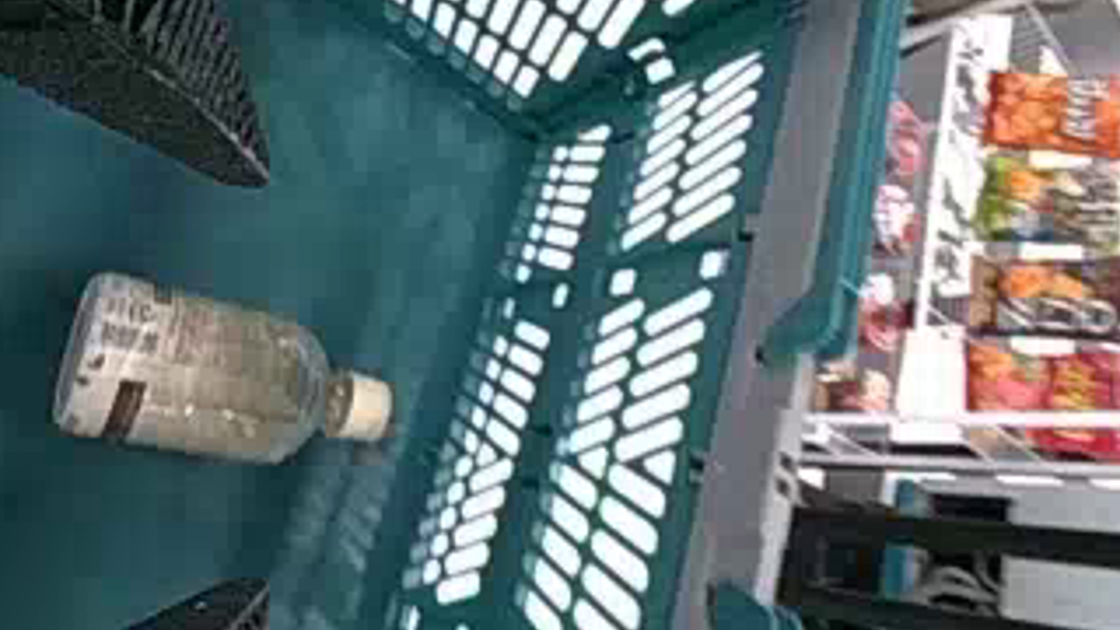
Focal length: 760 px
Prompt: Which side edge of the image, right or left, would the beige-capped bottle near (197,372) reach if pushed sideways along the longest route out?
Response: right

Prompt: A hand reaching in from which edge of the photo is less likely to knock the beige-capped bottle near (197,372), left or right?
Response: right

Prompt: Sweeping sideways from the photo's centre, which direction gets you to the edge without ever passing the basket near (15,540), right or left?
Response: right

